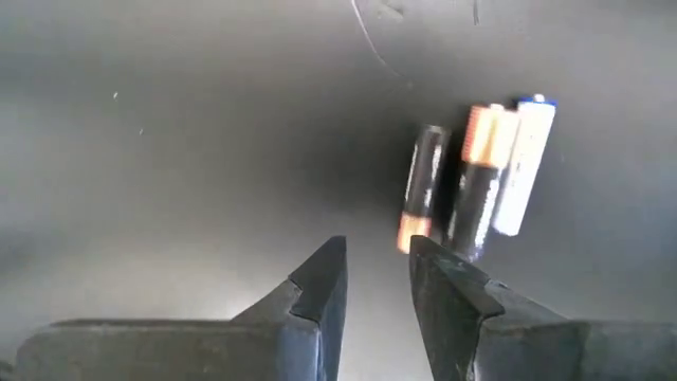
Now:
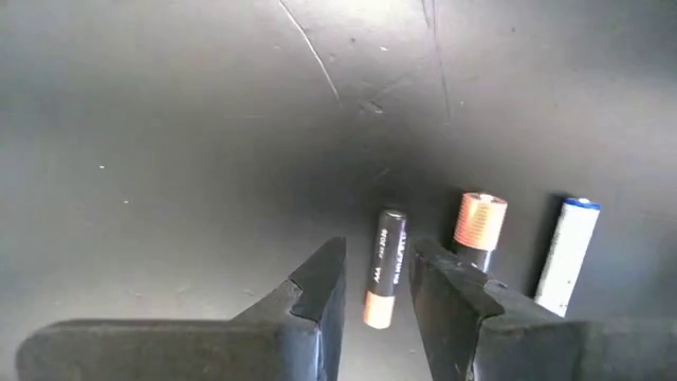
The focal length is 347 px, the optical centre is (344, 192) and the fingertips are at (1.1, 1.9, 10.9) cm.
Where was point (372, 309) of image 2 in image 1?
[406, 232]
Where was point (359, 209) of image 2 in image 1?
[388, 128]
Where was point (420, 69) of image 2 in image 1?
out of view
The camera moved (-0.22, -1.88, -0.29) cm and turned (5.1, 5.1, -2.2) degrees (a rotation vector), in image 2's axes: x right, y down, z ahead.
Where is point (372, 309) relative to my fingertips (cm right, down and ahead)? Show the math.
In image 1: (406, 232)
Lens distortion: small
With the camera's turn undone = (406, 232) rotated by (-5.1, -5.1, 2.2) degrees = (373, 265)
Parallax in y = 265 - 309 = -44 px
Pixels from centre = 265 - 192 = 73 px
Depth = (focal length × move down - pixels from centre × move ahead) / parallax = (347 × (-1.88) - 73 × (-0.29)) / (-44) = (-652.36 - (-21.17)) / (-44) = -631.19 / (-44) = 14.3 cm
Right of the camera = (x - centre x) × depth / focal length = (372 - 344) × 14.3 / 347 = 1.2 cm
Down from the camera = (y - centre y) × depth / focal length = (309 - 192) × 14.3 / 347 = 4.8 cm
From the fingertips = (right, down, depth) - fingertips = (1.2, 4.8, 14.3) - (1.1, 1.9, 10.9) = (0.1, 2.9, 3.4) cm
Between the fingers? no
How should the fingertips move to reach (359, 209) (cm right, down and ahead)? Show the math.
In image 1: (388, 128)
Lens distortion: small
With the camera's turn undone = (388, 128) rotated by (-5.1, -5.1, 2.2) degrees = (358, 161)
Parallax in y = 161 - 209 = -48 px
Pixels from centre = 161 - 192 = -31 px
Depth = (focal length × move down - pixels from centre × move ahead) / parallax = (347 × (-1.88) - (-31) × (-0.29)) / (-48) = (-652.36 - 8.99) / (-48) = -661.35 / (-48) = 13.8 cm
Right of the camera = (x - centre x) × depth / focal length = (359 - 344) × 13.8 / 347 = 0.6 cm
Down from the camera = (y - centre y) × depth / focal length = (209 - 192) × 13.8 / 347 = 0.7 cm
From the fingertips = (right, down, depth) - fingertips = (0.6, 0.7, 13.8) - (1.1, 1.9, 10.9) = (-0.5, -1.2, 2.9) cm
Between the fingers? no
